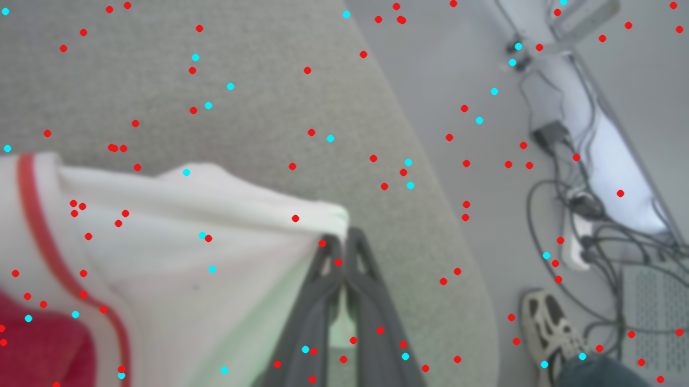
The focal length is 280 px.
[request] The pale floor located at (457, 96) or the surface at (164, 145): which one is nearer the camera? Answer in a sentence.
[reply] The nearer to the camera, of the pale floor located at (457, 96) and the surface at (164, 145), is the surface at (164, 145).
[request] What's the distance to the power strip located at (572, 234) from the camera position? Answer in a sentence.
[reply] The depth of the power strip located at (572, 234) is 77.4 centimeters.
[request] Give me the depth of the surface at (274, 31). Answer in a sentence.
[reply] The surface at (274, 31) lies at roughly 21.1 centimeters from the camera.
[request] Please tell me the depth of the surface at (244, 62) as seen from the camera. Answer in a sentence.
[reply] The distance between the lens and the surface at (244, 62) is 19.0 centimeters.
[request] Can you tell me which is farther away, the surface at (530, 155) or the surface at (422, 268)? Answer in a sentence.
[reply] Of the surface at (530, 155) and the surface at (422, 268), the one farther from the camera is the surface at (530, 155).
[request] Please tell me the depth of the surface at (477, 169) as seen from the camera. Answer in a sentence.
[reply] From where the picture was taken, the surface at (477, 169) is about 74.7 centimeters away.
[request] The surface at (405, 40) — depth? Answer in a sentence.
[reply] Relative to the camera, the surface at (405, 40) sits at a depth of 81.2 centimeters.
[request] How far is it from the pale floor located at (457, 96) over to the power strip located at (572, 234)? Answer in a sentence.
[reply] The power strip located at (572, 234) lies at a distance from the pale floor located at (457, 96) of about 48.6 centimeters.
